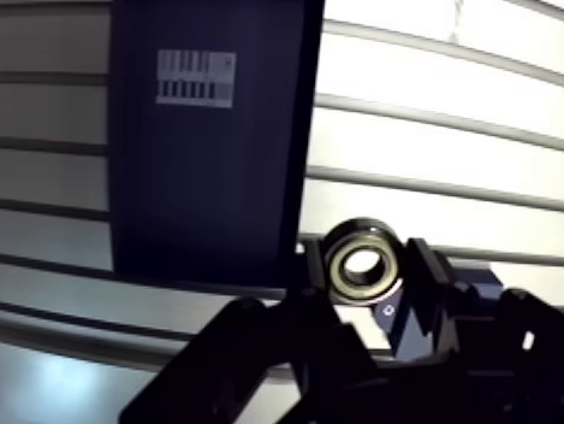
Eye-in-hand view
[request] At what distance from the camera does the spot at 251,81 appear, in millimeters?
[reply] 286
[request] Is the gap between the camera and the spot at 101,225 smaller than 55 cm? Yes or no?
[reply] Yes.
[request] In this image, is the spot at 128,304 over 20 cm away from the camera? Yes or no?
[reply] Yes.
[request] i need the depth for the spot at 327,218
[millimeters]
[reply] 329
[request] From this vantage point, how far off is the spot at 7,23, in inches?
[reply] 10.5
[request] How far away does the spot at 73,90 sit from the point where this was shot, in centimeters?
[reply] 28.9
